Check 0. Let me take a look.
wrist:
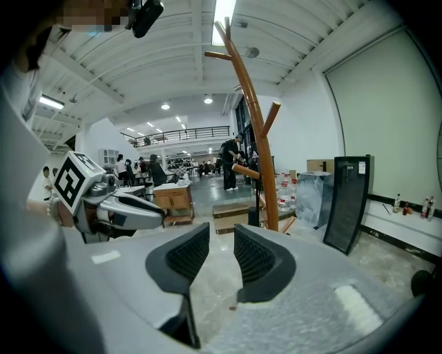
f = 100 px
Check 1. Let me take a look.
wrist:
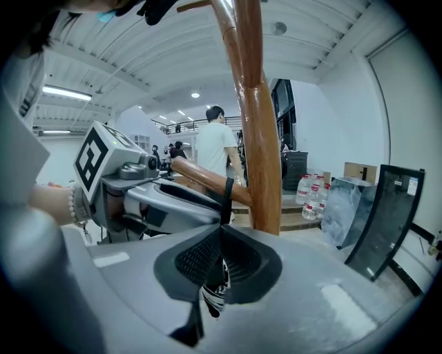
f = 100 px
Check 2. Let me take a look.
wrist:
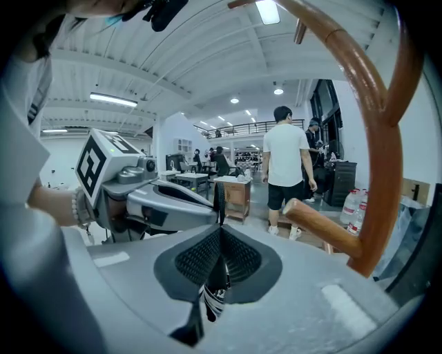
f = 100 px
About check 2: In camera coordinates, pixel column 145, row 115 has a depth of 9.3 feet.
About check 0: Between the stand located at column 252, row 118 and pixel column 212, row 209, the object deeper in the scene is pixel column 212, row 209.
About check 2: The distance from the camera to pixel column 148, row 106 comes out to 8.2 feet.
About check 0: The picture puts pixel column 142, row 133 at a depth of 18.0 feet.
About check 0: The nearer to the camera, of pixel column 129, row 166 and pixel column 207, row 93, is pixel column 207, row 93.
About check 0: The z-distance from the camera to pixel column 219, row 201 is 7.0 feet.
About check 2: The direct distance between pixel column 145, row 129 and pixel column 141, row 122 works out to 1.1 feet.
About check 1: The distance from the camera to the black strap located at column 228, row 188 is 0.3 feet.
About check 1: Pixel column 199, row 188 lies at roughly 5.5 feet from the camera.
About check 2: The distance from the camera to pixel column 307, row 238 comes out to 3.4 feet.
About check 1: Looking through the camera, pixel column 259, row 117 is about 0.3 feet away.
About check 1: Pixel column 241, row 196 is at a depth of 0.3 feet.
